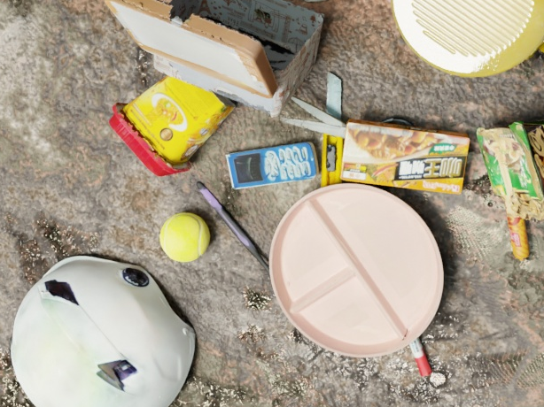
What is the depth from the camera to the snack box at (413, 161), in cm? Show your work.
Edge pixels: (343, 149), (466, 165)
Real size parallel to the image plane ~ 15.5 cm
Size in pixels = sqrt((466 - 343)**2 + (165 - 149)**2) = 124 px
Focal length ~ 810 px
Depth = focal length * real size / size in pixels = 810 * 15.5 / 124 = 101.2 cm
